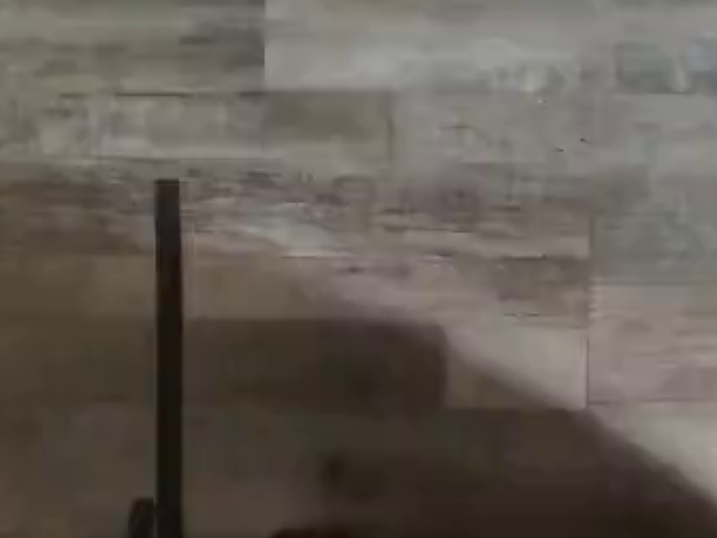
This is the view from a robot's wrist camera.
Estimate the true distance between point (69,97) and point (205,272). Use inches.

The distance is about 6.5 inches.

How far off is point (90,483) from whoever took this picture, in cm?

Roughly 99.4 centimetres.

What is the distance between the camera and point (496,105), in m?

The camera is 0.958 metres from point (496,105).

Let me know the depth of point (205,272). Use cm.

I'd say 98.5 centimetres.

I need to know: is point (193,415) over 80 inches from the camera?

nope

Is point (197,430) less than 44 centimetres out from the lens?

nope

